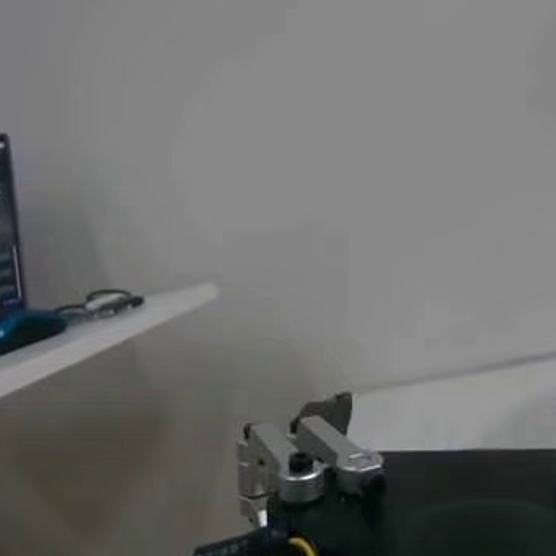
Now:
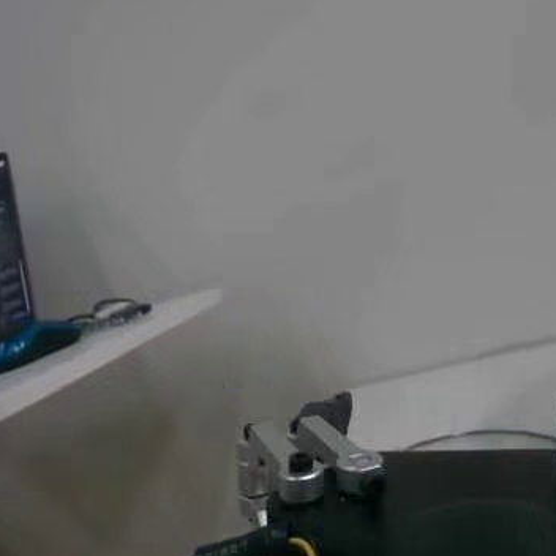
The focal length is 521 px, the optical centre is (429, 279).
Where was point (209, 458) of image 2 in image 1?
[199, 459]
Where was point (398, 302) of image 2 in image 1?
[401, 307]
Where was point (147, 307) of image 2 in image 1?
[139, 300]
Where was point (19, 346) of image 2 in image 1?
out of view
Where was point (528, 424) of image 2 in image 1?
[529, 438]
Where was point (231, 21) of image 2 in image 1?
[242, 10]
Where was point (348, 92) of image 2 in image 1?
[359, 87]
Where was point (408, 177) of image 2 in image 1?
[417, 178]
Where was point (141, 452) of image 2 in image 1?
[130, 449]
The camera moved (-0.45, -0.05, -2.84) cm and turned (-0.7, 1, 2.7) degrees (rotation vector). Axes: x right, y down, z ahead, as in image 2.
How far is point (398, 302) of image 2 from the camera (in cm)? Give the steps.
Match in image 1: (401, 307)
Lens distortion: small
With the camera's turn undone = (401, 307) rotated by (0.7, -1, -2.7) degrees = (393, 302)
Disparity in x = 393 - 398 = -5 px, too small to triangulate
Estimated depth: about 74.6 cm
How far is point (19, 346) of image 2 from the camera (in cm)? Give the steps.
Match in image 1: out of view, so can't triangulate
Estimated depth: about 47.3 cm
